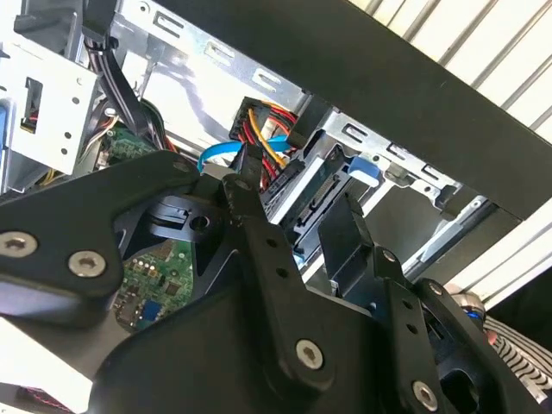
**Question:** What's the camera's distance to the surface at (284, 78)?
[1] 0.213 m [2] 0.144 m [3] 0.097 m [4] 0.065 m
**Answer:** [2]

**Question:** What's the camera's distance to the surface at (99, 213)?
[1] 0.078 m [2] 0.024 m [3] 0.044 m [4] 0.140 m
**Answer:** [1]

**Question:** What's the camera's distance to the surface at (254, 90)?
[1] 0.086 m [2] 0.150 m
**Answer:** [2]

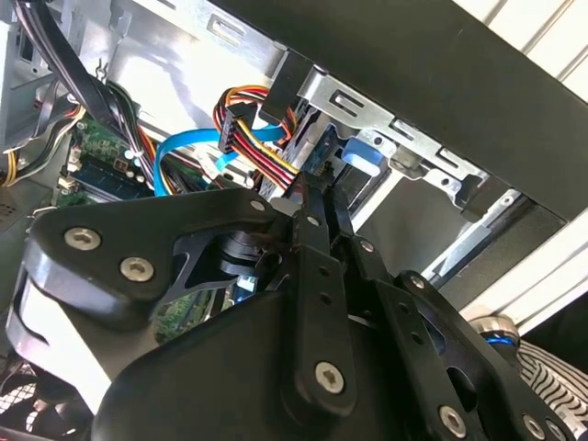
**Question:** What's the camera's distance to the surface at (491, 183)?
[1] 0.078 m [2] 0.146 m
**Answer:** [2]

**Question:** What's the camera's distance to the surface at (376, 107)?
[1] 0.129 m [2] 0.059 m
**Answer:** [1]

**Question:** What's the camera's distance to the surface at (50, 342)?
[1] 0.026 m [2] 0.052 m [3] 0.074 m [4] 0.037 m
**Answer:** [3]

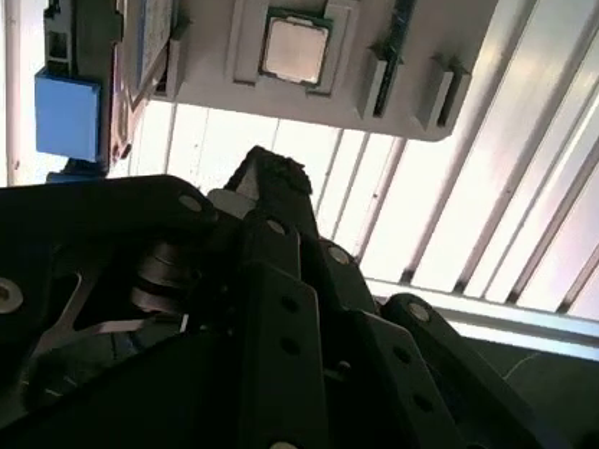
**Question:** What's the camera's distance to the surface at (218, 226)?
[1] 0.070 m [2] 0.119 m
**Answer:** [2]

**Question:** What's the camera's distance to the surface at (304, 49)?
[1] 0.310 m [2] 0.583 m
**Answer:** [1]

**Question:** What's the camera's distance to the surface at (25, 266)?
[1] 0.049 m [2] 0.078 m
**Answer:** [2]

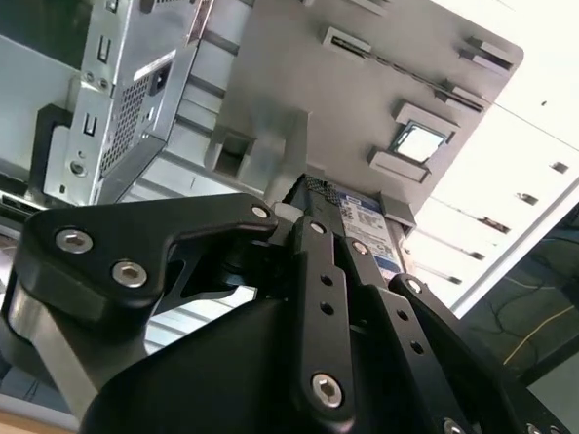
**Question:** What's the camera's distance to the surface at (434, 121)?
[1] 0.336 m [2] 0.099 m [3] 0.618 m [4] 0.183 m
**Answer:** [1]

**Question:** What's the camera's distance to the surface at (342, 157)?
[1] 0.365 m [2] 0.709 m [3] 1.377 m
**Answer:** [1]

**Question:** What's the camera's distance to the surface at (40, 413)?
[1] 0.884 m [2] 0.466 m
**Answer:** [1]

